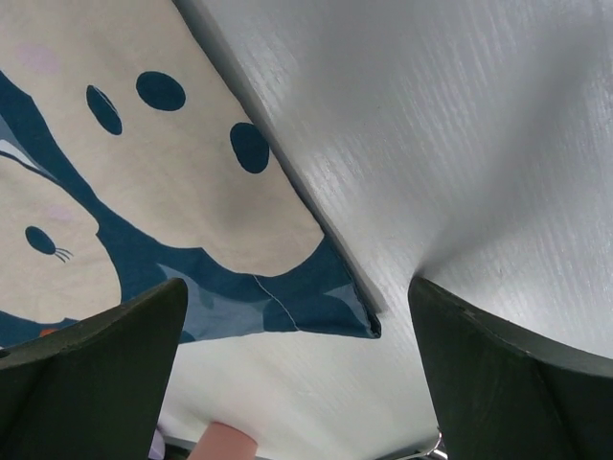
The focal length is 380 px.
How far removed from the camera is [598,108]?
3.34 inches

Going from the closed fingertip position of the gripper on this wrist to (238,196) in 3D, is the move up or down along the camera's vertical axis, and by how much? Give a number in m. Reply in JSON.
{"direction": "up", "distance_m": 0.034}

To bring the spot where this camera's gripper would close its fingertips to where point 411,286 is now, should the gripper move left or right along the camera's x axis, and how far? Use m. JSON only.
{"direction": "right", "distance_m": 0.045}

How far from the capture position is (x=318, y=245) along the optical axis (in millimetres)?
149

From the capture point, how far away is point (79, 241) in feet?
0.688

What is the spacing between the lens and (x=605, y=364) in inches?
2.74

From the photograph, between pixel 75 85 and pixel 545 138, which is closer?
pixel 545 138

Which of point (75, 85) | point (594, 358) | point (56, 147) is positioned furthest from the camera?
point (56, 147)

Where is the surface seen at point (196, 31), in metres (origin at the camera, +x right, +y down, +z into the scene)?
(-0.031, -0.057, 0.104)

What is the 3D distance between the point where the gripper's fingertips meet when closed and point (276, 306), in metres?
0.047

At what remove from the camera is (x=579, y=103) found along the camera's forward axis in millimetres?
85

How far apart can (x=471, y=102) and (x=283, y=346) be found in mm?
172

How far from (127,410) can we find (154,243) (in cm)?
10.5

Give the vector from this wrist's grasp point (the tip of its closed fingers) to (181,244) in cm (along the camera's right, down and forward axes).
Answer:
(-5.7, -1.5, 3.3)

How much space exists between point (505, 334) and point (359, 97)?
0.071m

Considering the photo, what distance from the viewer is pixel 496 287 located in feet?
0.432

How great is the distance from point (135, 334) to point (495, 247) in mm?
112

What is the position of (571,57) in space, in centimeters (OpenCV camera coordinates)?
(5.7, -3.8, 8.0)

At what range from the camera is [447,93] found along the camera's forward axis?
3.67 inches

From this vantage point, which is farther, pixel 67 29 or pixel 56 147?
pixel 56 147

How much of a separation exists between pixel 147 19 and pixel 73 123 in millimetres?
65

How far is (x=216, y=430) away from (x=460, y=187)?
1.312 ft

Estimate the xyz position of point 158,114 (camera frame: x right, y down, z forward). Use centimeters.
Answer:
(-5.2, -4.1, 13.0)

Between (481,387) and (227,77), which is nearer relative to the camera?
(481,387)

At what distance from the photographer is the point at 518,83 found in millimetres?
87

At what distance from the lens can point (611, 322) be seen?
12.6 centimetres

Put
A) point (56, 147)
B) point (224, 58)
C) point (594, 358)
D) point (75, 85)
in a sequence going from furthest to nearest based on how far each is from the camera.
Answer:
point (56, 147) → point (75, 85) → point (224, 58) → point (594, 358)
